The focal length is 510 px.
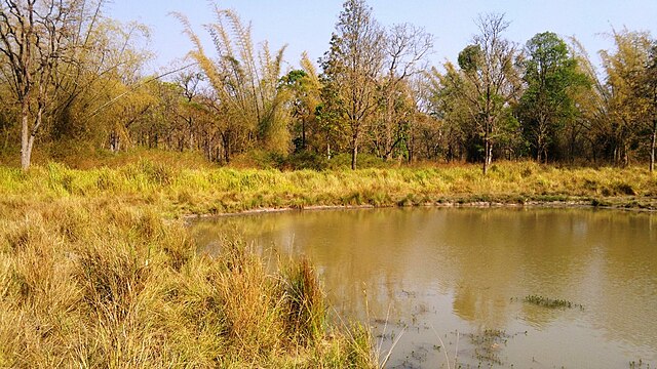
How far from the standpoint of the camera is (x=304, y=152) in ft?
64.6

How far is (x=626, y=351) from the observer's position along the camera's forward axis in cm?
378

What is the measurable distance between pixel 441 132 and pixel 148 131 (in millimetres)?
20796

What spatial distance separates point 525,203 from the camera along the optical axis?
13992mm

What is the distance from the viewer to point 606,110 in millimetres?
24844

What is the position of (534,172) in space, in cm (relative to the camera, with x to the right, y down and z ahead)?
(695, -40, 1727)

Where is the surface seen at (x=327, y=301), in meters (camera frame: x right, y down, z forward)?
(0.00, 1.07, 4.64)

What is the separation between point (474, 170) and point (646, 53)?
33.8 ft

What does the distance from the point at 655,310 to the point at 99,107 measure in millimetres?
14635

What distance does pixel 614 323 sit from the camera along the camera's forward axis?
4.35 meters

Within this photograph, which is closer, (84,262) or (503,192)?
(84,262)

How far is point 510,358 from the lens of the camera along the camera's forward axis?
3.61 m

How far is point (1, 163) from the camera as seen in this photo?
43.0 feet

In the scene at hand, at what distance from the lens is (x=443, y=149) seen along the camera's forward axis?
112 ft

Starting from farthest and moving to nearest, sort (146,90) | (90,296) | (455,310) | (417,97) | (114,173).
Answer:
1. (417,97)
2. (146,90)
3. (114,173)
4. (455,310)
5. (90,296)

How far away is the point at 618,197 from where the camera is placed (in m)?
14.2

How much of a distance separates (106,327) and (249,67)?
60.4ft

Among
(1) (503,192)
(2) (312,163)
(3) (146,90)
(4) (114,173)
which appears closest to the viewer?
(4) (114,173)

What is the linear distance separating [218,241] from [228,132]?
43.6 ft

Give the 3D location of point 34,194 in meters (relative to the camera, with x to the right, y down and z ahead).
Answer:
(-5.63, 0.19, 9.79)

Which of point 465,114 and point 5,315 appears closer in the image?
point 5,315

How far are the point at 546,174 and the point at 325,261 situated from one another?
12762mm

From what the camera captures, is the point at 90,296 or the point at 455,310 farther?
the point at 455,310
